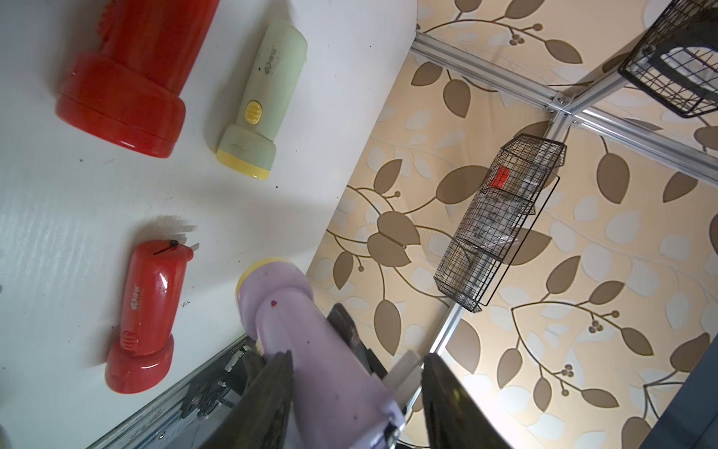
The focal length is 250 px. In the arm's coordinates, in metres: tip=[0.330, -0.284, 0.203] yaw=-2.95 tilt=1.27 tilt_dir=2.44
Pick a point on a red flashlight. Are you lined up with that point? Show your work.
Red flashlight: pixel (140, 353)
Spot straight below the gripper: (5, 162)
Offset right in the picture: about -0.096 m, after correcting for the viewing angle (in raw pixels, the point is right of the landing spot)
Offset up in the picture: about -0.120 m
Picture right, in the arm's axes = (cos(yaw), sin(yaw)) = (cos(-2.95), sin(-2.95)) = (-0.982, -0.190)
Picture up, in the arm's axes = (-sin(yaw), cos(yaw)) = (0.190, -0.982)
Move = offset right * picture right + offset up * picture up = -0.096 * (-0.982, -0.190) + (-0.120) * (0.190, -0.982) = (0.071, 0.136) m
Target = tip + move = (0.330, -0.284) + (0.071, 0.136) = (0.401, -0.148) m
Length of the move = sqrt(0.071^2 + 0.136^2) = 0.153 m
Lined up (within 0.02 m)? 0.153 >= 0.02, so no
